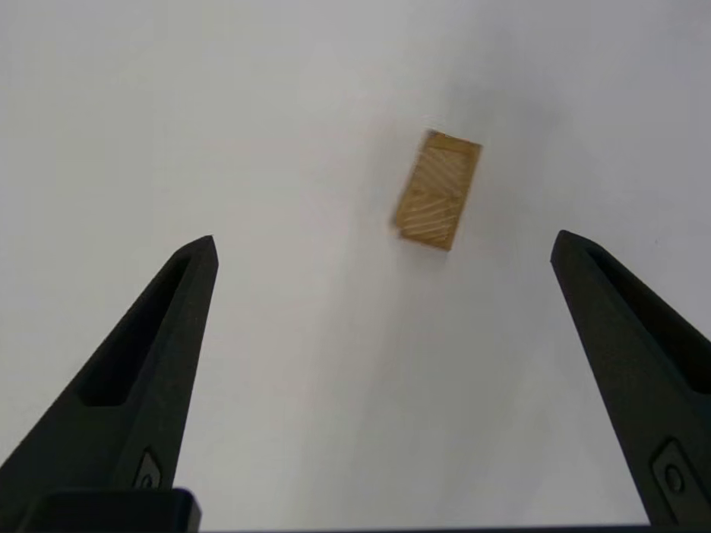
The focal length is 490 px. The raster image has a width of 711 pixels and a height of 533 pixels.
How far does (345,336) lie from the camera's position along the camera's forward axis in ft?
1.070

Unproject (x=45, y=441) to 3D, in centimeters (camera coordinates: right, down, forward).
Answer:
(-4.5, 2.5, 7.0)

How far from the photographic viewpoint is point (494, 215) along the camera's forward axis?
305 mm

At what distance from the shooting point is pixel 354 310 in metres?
0.322

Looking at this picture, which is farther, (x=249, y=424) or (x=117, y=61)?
(x=249, y=424)

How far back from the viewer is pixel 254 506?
0.355 meters

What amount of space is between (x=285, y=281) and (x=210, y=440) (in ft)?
0.431

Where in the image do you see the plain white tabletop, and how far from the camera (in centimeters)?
(89, 130), 31.3 centimeters

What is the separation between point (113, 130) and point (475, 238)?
0.240m

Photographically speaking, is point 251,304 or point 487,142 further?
point 251,304

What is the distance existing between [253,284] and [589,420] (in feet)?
0.792

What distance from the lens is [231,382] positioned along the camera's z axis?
338 mm

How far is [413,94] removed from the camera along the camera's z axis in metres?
0.295

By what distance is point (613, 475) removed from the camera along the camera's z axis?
0.331 metres

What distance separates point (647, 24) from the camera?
27.9 centimetres

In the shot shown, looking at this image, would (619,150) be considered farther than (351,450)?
No

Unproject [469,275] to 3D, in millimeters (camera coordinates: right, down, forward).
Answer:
(73, 6, 313)

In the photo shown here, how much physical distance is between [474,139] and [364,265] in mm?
103
